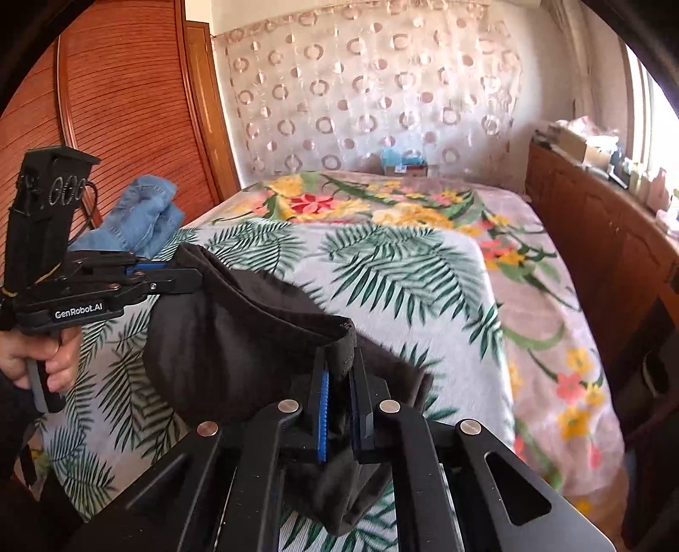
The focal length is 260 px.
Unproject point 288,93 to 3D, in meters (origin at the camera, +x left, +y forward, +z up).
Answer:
(0.365, 1.533, 1.467)

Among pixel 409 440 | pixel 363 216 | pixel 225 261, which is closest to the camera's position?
pixel 409 440

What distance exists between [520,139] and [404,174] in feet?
3.089

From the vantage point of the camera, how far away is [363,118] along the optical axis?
1573mm

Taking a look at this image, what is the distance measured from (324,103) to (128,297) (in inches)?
77.48

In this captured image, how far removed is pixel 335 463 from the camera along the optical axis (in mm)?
104

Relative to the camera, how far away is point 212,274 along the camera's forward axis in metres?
0.179

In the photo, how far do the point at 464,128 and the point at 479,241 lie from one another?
1207mm

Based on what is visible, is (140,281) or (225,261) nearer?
(140,281)

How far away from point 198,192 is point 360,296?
3.947 ft

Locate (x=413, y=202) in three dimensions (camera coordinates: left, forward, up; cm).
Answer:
(-31.3, 101.3, 36.6)

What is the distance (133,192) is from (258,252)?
1.074 feet

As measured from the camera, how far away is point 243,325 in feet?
0.592

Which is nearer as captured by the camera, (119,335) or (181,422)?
(181,422)

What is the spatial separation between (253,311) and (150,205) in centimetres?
36.7

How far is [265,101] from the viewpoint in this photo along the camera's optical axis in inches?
62.90

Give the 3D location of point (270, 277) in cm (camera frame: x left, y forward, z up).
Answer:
(6.8, 26.4, 1.4)

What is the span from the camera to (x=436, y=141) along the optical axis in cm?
153.4

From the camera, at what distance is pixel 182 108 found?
0.851 metres

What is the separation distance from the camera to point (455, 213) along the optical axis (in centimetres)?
91.4

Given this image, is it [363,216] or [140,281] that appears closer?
[140,281]

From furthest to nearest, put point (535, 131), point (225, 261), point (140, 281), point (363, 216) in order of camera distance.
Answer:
point (535, 131) > point (363, 216) > point (225, 261) > point (140, 281)

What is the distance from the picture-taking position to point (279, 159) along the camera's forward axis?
75.67 inches
